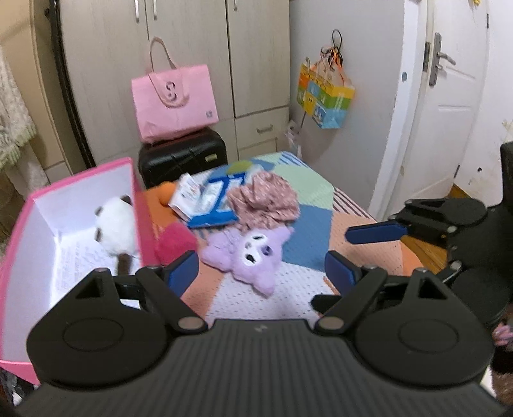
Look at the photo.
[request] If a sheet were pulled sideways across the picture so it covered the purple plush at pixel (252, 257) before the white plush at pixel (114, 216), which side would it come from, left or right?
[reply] Right
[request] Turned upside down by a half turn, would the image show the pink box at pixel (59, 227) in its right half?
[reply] Yes
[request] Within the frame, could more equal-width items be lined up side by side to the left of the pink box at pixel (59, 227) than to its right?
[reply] No
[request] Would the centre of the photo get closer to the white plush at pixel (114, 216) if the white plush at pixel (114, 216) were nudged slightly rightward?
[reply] Yes
